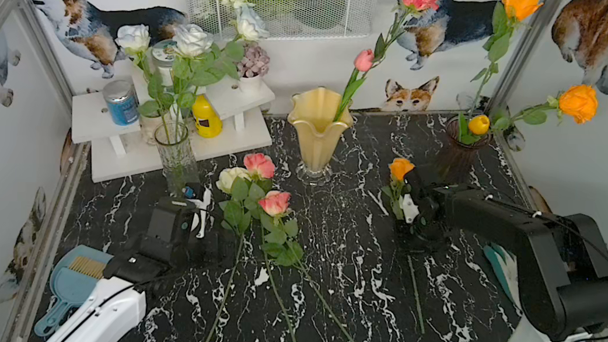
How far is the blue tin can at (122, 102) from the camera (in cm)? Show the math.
Edges: (115, 79), (129, 126)
Real size ≈ 11.0 cm
Size in pixels = sqrt((129 - 115)^2 + (126 - 79)^2) = 49 px
Focal length ≈ 440 px
Depth = focal length * real size / size in pixels = 440 * 11.0 / 49 = 98.8 cm
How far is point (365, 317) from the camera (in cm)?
87.7
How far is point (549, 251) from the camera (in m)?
0.505
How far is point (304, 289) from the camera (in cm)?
91.7
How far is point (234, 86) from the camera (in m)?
1.084
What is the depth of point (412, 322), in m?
0.870
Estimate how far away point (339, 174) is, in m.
1.113
